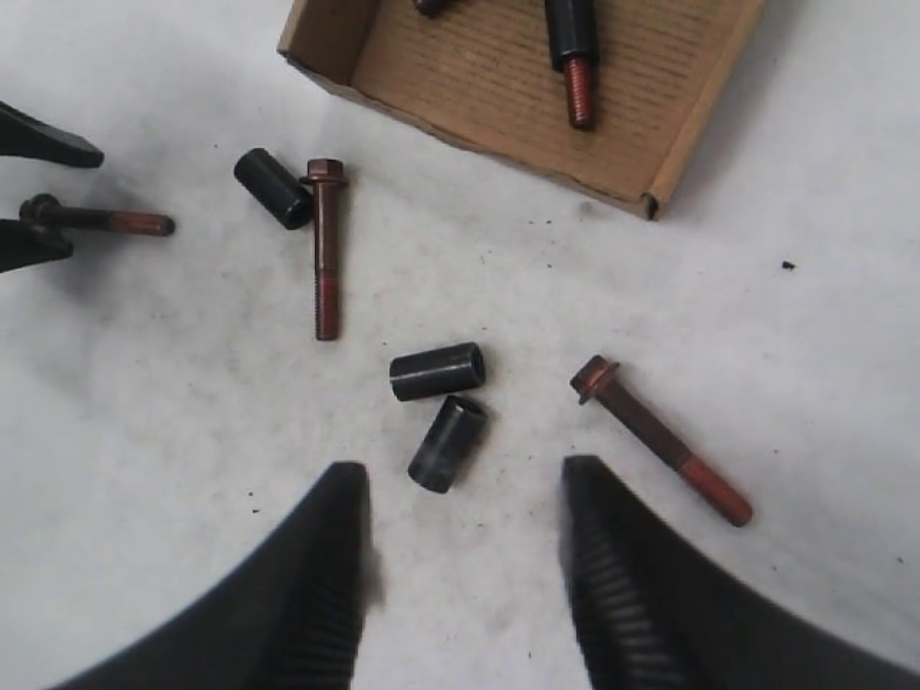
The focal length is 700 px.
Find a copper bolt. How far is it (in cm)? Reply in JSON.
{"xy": [595, 381], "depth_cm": 24.7}
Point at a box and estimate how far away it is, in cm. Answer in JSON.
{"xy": [465, 75], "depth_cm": 28.5}
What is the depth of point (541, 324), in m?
0.271
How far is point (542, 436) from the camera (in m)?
0.269
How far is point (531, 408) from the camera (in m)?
0.271
